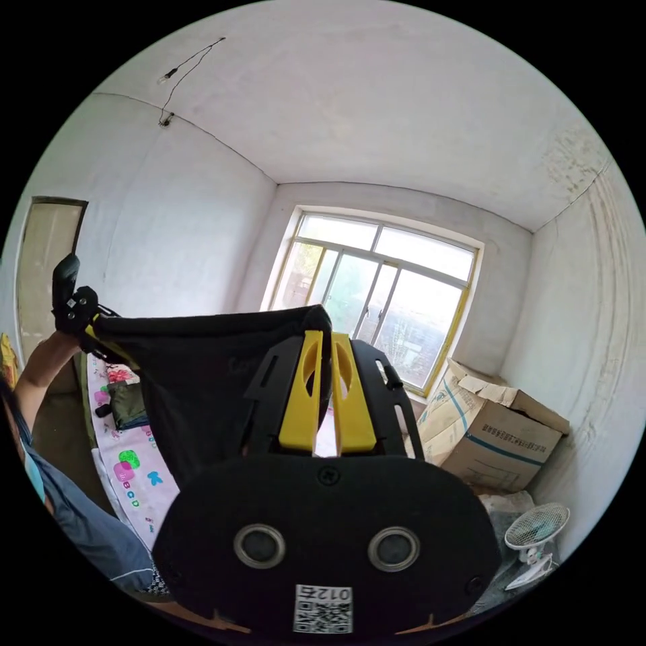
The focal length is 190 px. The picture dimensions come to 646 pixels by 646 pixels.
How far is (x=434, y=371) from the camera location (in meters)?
2.06

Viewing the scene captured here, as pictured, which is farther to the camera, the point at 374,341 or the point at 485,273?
the point at 374,341

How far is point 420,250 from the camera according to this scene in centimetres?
209.5

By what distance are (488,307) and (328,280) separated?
6.846 feet

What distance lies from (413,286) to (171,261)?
307.7cm

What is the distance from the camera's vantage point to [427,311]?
2.11 meters

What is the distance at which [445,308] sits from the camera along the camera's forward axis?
200.8cm

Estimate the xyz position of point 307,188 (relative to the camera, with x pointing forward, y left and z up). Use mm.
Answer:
(2496, 286, 2205)

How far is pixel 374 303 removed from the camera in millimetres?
2393

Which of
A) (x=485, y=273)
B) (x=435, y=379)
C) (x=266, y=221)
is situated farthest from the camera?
(x=266, y=221)

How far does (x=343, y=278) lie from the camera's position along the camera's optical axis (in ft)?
8.44

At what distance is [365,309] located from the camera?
7.989 ft

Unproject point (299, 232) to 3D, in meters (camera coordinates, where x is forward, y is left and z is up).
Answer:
(2.868, 0.432, 1.575)

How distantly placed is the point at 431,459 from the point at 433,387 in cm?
139.4

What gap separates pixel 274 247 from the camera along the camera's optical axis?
279.0cm

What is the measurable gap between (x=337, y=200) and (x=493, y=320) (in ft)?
8.11

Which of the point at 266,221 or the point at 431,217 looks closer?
the point at 431,217

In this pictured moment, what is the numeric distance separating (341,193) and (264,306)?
210.2 cm

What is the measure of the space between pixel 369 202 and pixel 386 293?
1.22 m

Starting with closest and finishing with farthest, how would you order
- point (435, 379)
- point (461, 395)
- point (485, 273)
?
1. point (461, 395)
2. point (485, 273)
3. point (435, 379)

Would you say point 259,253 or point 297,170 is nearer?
point 297,170

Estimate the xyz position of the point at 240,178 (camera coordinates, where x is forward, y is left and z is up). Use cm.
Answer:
(211.1, 125.5, 221.2)

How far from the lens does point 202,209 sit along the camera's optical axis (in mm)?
1901
